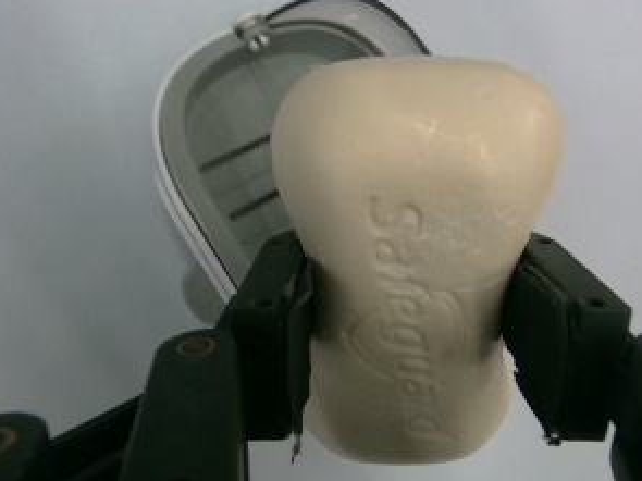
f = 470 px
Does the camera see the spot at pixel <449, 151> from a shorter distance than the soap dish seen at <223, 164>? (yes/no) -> Yes.
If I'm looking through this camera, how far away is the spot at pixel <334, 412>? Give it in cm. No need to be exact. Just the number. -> 10
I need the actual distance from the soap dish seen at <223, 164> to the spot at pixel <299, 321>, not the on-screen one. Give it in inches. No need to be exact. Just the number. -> 3
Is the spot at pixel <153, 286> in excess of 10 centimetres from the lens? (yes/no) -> Yes.
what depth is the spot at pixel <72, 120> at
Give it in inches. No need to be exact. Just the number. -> 7
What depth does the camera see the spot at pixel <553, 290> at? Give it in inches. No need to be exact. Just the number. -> 3
